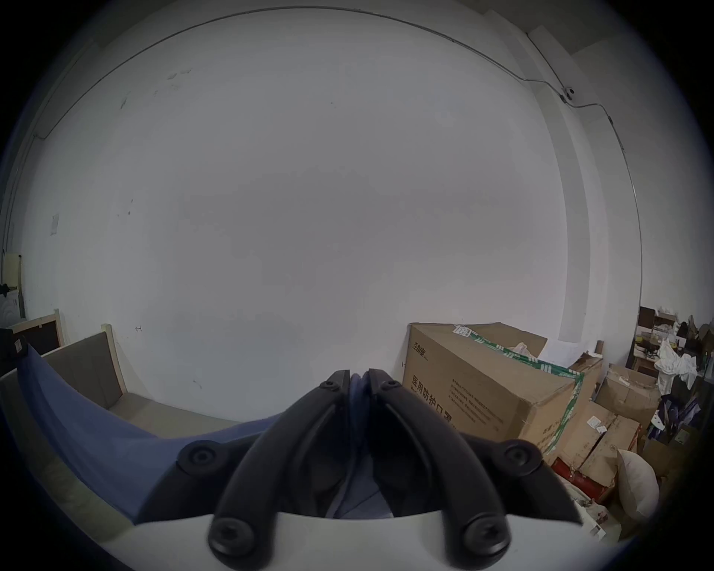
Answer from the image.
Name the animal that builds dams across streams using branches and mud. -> The beaver builds dams from branches and mud.
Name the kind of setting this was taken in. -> A cluttered indoor room
Farther one, the spot at pixel (460, 296) or the plain white wall at (309, 193)? Reply in plain English. -> The spot at pixel (460, 296) is the farther one.
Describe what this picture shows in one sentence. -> A black robotic gripper holds blue fabric in front of a large white wall, with cardboard boxes and clutter piled on the right.
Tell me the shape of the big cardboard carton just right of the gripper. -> It is a rectangular box.
Find the depth of the spot at pixel (298, 425). Reply in plain English. -> Around 62 mm.
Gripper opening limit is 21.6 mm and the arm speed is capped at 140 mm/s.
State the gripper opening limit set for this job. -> 21.6 mm
